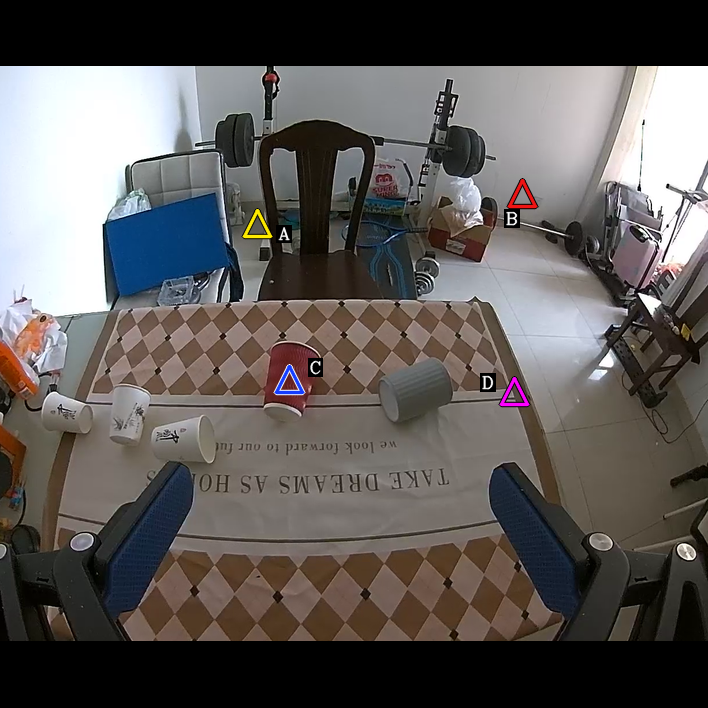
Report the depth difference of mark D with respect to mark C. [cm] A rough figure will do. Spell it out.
Eleven centimetres.
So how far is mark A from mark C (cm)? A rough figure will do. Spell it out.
Two hundred six centimetres.
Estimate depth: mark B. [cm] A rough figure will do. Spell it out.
Two hundred forty-four centimetres.
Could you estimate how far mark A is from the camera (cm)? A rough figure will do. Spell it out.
Two hundred thirty centimetres.
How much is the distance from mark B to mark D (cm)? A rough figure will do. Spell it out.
Two hundred forty-seven centimetres.
